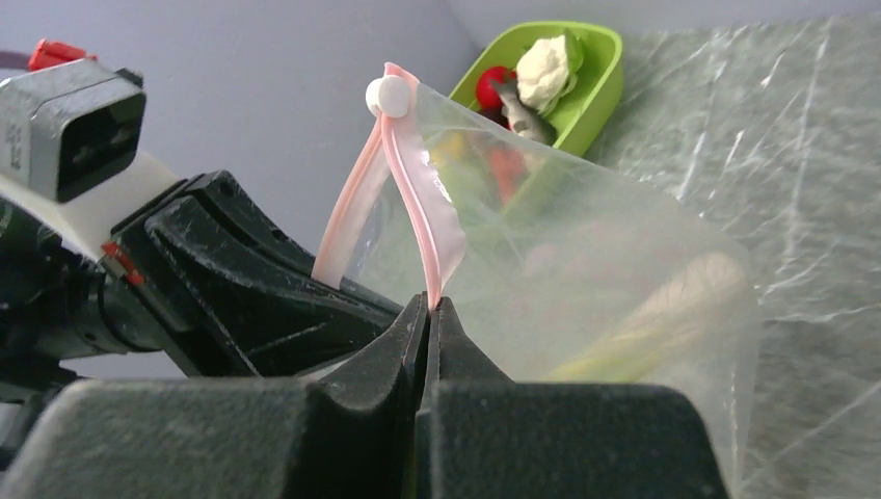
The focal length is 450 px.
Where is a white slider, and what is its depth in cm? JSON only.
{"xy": [386, 96], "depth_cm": 16.3}
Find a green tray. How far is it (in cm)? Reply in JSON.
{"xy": [582, 111], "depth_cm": 57.8}
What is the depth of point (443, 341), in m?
0.101
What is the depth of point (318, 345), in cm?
21.7
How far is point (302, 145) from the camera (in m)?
0.777
